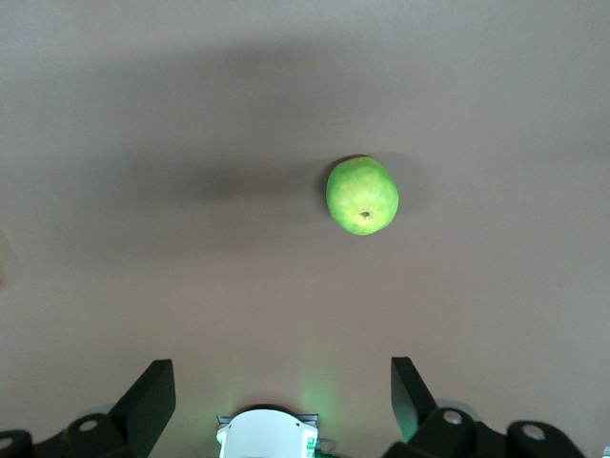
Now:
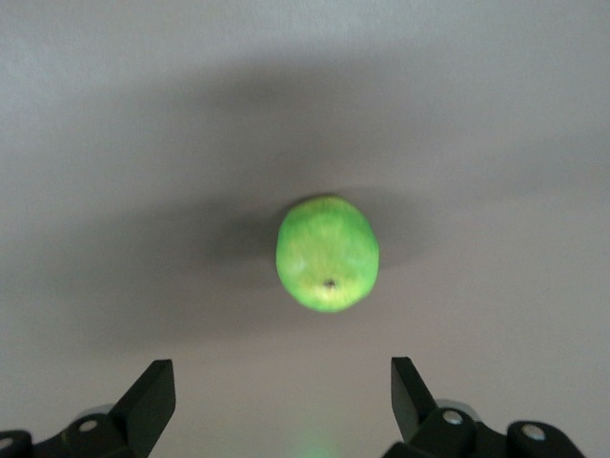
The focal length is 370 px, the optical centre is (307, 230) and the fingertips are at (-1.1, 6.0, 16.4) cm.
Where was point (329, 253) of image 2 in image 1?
[369, 193]
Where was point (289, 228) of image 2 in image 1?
[340, 174]
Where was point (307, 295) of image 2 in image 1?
[349, 220]
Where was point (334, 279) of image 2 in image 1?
[369, 211]
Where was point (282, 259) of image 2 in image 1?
[335, 194]
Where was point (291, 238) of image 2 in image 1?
[343, 180]
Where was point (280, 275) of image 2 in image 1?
[331, 206]
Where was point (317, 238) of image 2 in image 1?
[362, 182]
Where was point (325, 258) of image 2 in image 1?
[366, 195]
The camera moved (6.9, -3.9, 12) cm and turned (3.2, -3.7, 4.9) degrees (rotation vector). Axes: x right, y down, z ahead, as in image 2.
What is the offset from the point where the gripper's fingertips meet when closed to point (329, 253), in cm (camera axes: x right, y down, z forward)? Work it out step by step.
In image 1: (369, 193)
Lens distortion: small
With the camera's turn undone = (369, 193) rotated by (-3.2, 3.7, -4.9) degrees = (391, 207)
Parallax in x = 391 − 329 = 62 px
Pixels from centre = 391 − 307 = 84 px
Depth = (focal length × move right − pixels from centre × move ahead) ÷ parallax = (370 × 6.9 − 84 × 12) ÷ 62 = (2553 − 1008) ÷ 62 = 1545 ÷ 62 = 24.9 cm
Right of the camera = (x − centre x) × depth ÷ focal length = (329 − 307) × 24.9 ÷ 370 = 1.5 cm
Down from the camera = (y − centre y) × depth ÷ focal length = (253 − 230) × 24.9 ÷ 370 = 1.5 cm
From the fingertips = (right, down, depth) − fingertips = (1.5, 1.5, 24.9) − (-1.1, 6.0, 16.4) = (2.6, -4.5, 8.5) cm
Between the fingers? no
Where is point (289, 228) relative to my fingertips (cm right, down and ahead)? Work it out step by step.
In image 1: (340, 174)
Lens distortion: small
With the camera's turn undone = (340, 174) rotated by (-3.2, 3.7, -4.9) degrees = (360, 191)
Parallax in x = 360 − 289 = 71 px
Pixels from centre = 360 − 307 = 53 px
Depth = (focal length × move right − pixels from centre × move ahead) ÷ parallax = (370 × 6.9 − 53 × 12) ÷ 71 = (2553 − 636) ÷ 71 = 1917 ÷ 71 = 27.0 cm
Right of the camera = (x − centre x) × depth ÷ focal length = (289 − 307) × 27.0 ÷ 370 = -1.3 cm
Down from the camera = (y − centre y) × depth ÷ focal length = (228 − 230) × 27.0 ÷ 370 = -0.1 cm
From the fingertips = (right, down, depth) − fingertips = (-1.3, -0.1, 27.0) − (-1.1, 6.0, 16.4) = (-0.2, -6.1, 10.6) cm
Between the fingers? no
